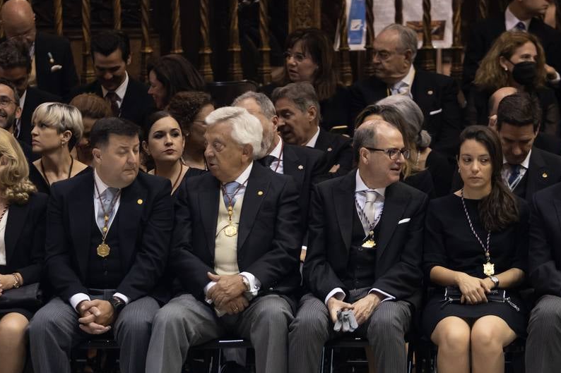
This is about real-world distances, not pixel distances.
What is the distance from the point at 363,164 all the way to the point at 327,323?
34.4 inches

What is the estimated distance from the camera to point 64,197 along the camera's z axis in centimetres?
1183

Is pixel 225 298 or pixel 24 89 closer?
pixel 225 298

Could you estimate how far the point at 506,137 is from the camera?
12137 mm

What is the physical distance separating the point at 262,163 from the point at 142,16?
3.78 meters

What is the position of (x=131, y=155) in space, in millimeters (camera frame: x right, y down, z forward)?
(-589, -123, 11766)

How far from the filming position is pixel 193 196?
11.8m

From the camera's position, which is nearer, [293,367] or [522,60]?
[293,367]

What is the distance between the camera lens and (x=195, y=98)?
13.4 metres

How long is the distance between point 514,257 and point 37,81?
4.78 meters

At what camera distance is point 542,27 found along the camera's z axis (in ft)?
50.3

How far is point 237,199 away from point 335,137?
5.73ft

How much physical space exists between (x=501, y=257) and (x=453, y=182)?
2.39 feet

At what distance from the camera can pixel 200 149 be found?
13.6m

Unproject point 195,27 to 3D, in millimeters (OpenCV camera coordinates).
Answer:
(-520, -972, 18159)

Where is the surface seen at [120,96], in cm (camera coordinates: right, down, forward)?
(-81, -46, 1503)

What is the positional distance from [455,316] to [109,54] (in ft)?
14.3

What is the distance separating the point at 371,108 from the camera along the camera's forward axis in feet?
41.3

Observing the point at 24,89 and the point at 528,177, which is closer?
the point at 528,177

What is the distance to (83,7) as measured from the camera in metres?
16.7

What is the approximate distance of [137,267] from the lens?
457 inches
